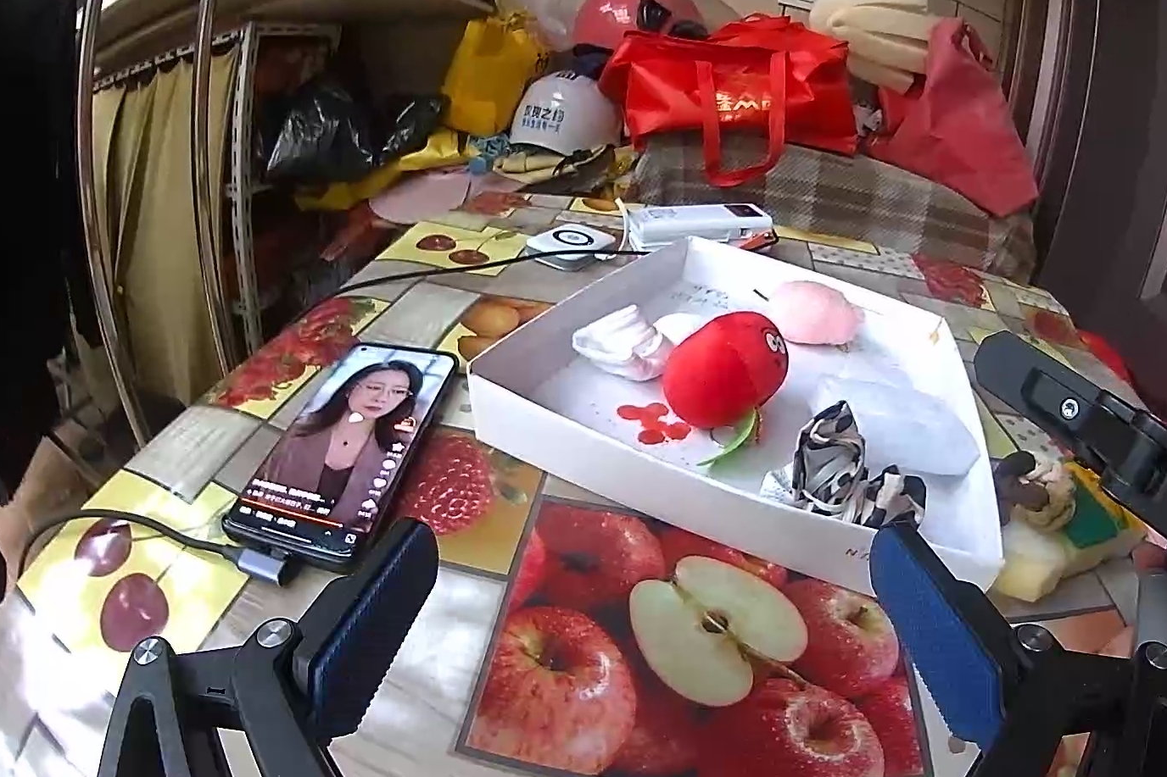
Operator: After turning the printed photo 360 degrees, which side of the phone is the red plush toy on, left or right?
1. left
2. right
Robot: 2.
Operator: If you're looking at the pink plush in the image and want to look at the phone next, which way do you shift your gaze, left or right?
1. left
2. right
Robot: 1.
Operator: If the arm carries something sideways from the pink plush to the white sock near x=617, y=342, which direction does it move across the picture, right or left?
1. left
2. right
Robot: 1.
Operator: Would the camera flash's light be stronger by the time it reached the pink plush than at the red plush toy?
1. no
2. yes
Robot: 1.
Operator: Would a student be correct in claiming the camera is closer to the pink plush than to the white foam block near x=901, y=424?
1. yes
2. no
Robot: 2.
